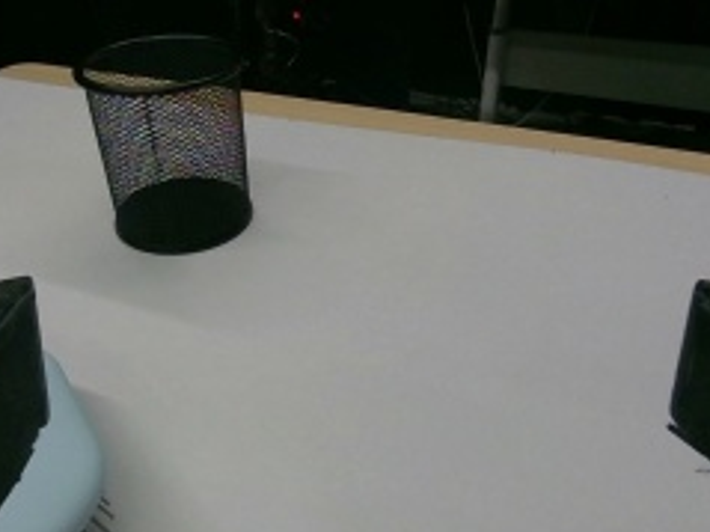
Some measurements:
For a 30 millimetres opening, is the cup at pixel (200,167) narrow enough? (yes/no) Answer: no
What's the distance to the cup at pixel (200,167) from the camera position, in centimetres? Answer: 33.8
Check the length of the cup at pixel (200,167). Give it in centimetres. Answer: 12.7
